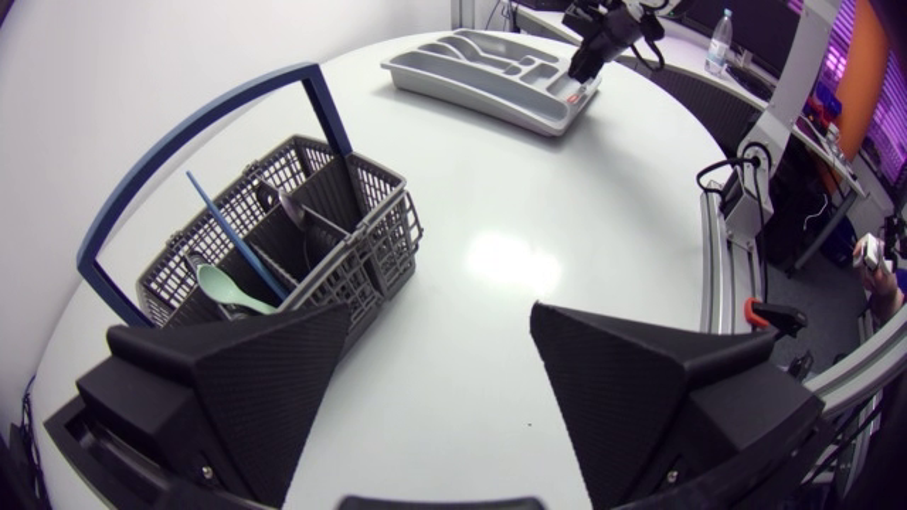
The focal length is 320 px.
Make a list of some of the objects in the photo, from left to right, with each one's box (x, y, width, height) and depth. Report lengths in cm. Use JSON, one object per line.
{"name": "mint green spoon", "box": [196, 264, 80, 50], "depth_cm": 18.3}
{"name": "gray cutlery tray", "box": [381, 30, 220, 106], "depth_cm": 49.8}

